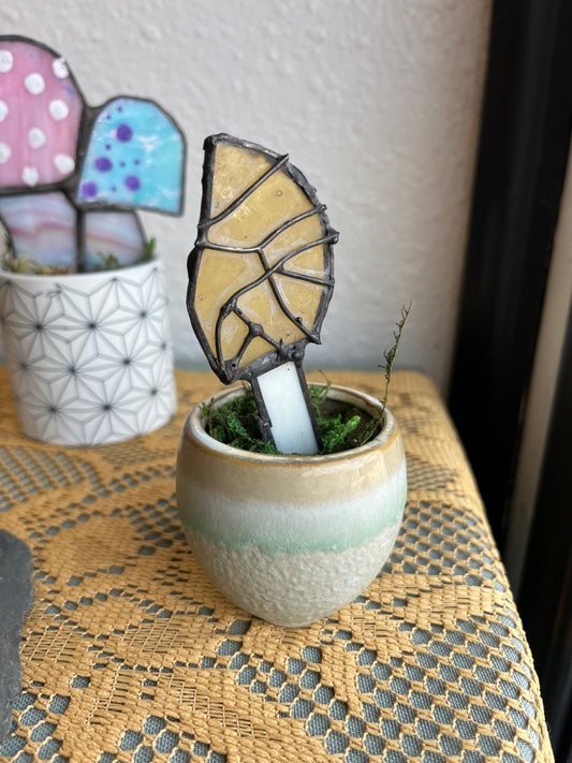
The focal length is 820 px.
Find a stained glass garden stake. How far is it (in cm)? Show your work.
Location: (262, 282)
Endpoints: (245, 141), (283, 452)
Size in pixels = √((283 − 245)² + (452 − 141)²) = 313 px
Real size ≈ 9.3 cm
Depth = focal length × real size ÷ size in pixels = 820 × 9.3 ÷ 313 = 24.4 cm
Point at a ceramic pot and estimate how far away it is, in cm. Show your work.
Location: (291, 517)
Endpoints: (181, 519), (402, 511)
Size in pixels = √((402 − 181)² + (519 − 511)²) = 221 px
Real size ≈ 6.2 cm
Depth = focal length × real size ÷ size in pixels = 820 × 6.2 ÷ 221 = 23.0 cm
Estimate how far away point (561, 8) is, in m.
0.327
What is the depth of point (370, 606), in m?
0.260
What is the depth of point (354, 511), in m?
0.228
